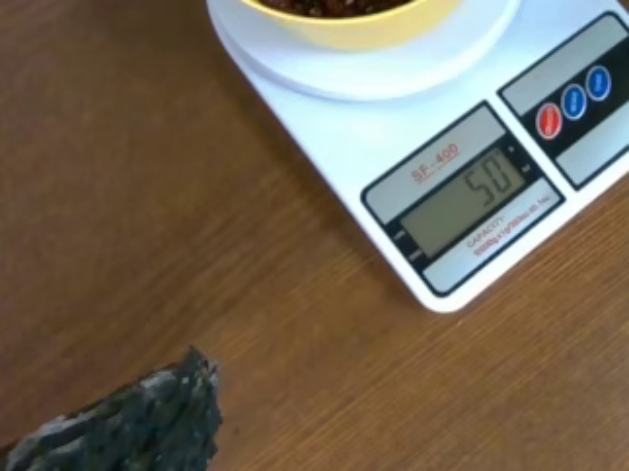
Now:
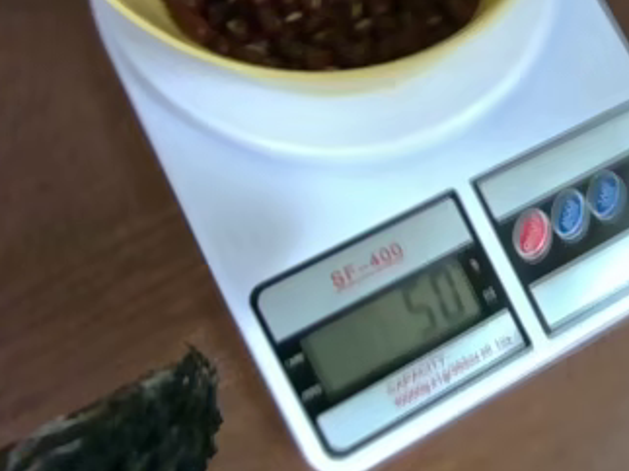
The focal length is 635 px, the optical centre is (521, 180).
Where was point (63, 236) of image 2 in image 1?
[228, 193]
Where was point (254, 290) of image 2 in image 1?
[362, 192]
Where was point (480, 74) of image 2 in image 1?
[485, 13]
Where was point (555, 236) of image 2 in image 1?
[567, 119]
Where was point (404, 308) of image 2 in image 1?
[467, 188]
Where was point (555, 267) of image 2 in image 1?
[573, 142]
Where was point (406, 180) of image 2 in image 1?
[450, 99]
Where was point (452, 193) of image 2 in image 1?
[485, 102]
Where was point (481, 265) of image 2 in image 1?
[517, 149]
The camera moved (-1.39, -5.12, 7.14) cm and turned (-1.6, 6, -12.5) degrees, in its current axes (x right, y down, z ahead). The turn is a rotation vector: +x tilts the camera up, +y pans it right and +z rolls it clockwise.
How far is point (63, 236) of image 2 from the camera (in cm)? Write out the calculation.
Match in image 1: (228, 193)
Lens distortion: small
Without the rotation = (228, 193) rotated by (1.6, -6, 12.5) degrees = (149, 101)
Parallax in y = 101 - 236 = -135 px
Pixels from centre = 101 - 180 = -79 px
Depth = (focal length × move down - pixels from centre × move ahead) / parallax = (635 × (-5.12) - (-79) × 7.14) / (-135) = (-3251.2 - (-564.06)) / (-135) = -2687.14 / (-135) = 19.9 cm
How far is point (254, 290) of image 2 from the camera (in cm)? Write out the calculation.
Match in image 1: (362, 192)
Lens distortion: small
Without the rotation = (362, 192) rotated by (1.6, -6, 12.5) degrees = (293, 131)
Parallax in y = 131 - 290 = -159 px
Pixels from centre = 131 - 180 = -49 px
Depth = (focal length × move down - pixels from centre × move ahead) / parallax = (635 × (-5.12) - (-49) × 7.14) / (-159) = (-3251.2 - (-349.86)) / (-159) = -2901.34 / (-159) = 18.2 cm
